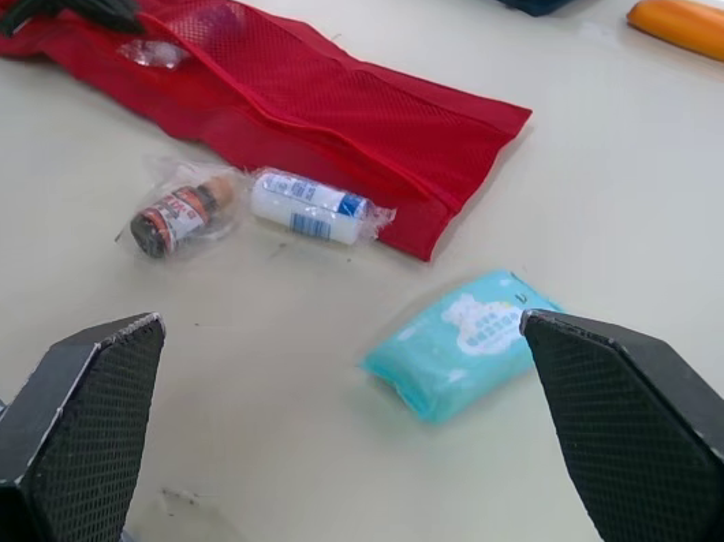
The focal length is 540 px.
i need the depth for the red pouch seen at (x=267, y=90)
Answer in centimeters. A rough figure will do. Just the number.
38

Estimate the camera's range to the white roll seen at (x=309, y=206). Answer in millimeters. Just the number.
303

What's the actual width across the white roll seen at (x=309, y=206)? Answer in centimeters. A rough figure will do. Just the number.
3

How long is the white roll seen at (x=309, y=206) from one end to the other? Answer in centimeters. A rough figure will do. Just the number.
7

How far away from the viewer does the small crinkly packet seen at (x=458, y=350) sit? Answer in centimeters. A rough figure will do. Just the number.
24

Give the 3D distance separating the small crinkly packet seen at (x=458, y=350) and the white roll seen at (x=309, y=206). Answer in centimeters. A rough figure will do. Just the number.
12

